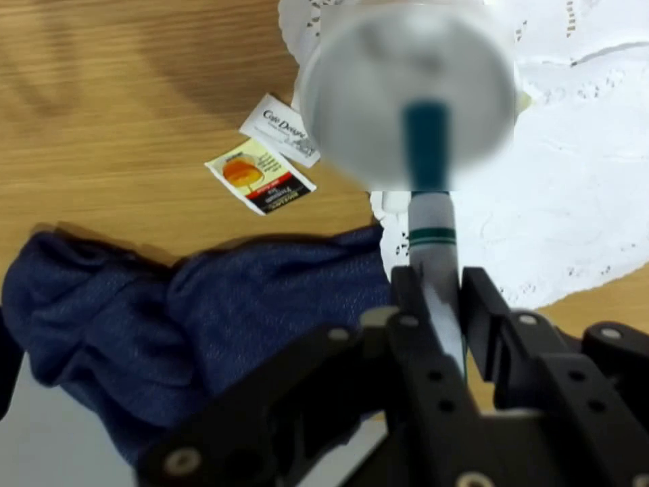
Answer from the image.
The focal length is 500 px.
- Work out how far the cup at pixel x=351, y=115 is from the camera's viewpoint.
- Roughly 220 millimeters
- What's the extra depth of the spot at pixel x=227, y=280 beyond the spot at pixel x=452, y=260?
- Roughly 269 millimeters
- What's the z-distance of the marker at pixel x=430, y=220 from the camera?
- Roughly 175 millimeters
- Camera-wise, the spot at pixel x=446, y=266 or the spot at pixel x=28, y=295, which is closer?
- The spot at pixel x=446, y=266
